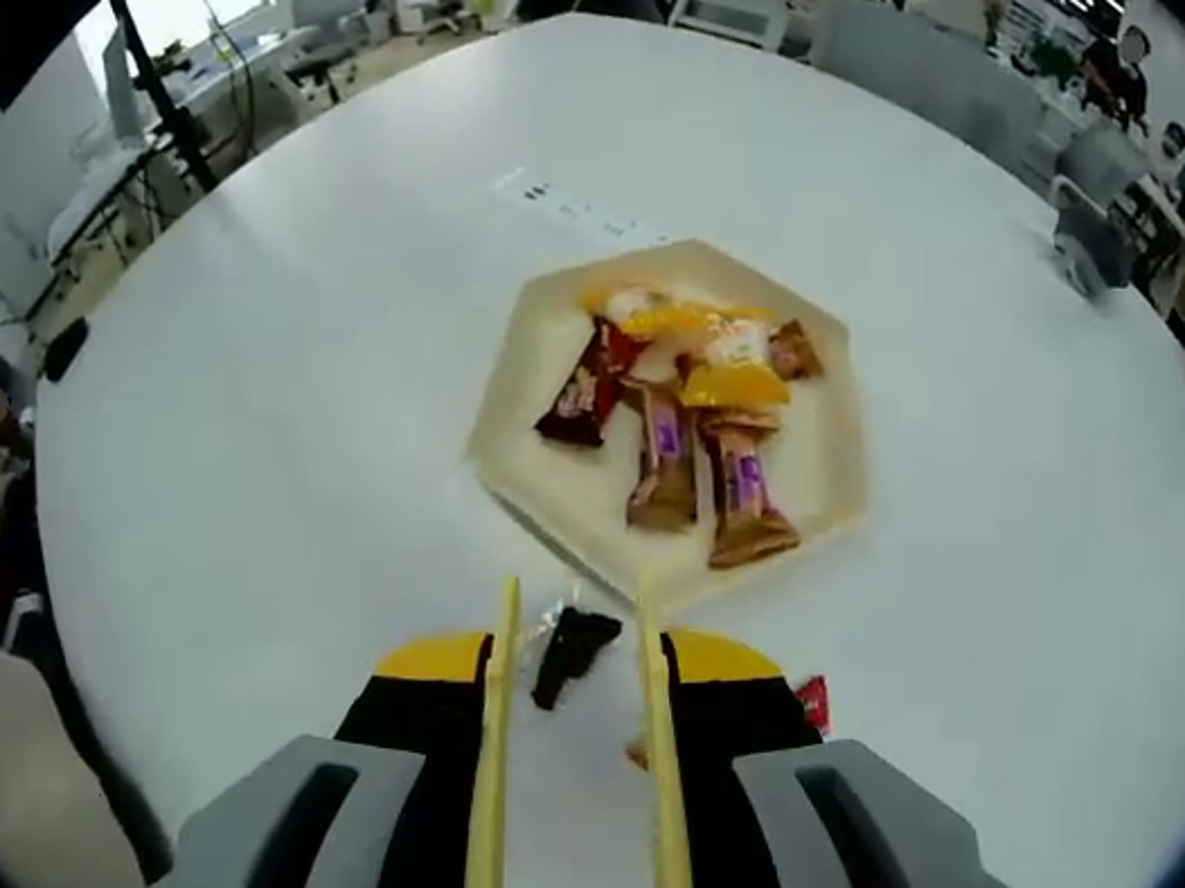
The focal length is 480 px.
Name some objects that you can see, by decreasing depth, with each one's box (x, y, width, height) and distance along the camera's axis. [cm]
- yellow snack packet: [581, 282, 90, 61], 25.8 cm
- brown wrapped snack bar: [770, 320, 55, 61], 25.3 cm
- brown wrapped snack bar: [536, 316, 111, 133], 24.0 cm
- beige hexagonal tray: [469, 241, 398, 372], 23.2 cm
- yellow snack packet: [680, 316, 111, 92], 22.6 cm
- brown wrapped snack bar: [624, 379, 72, 151], 21.0 cm
- brown wrapped snack bar: [701, 424, 99, 144], 19.8 cm
- dark red snack packet: [795, 676, 34, 61], 17.3 cm

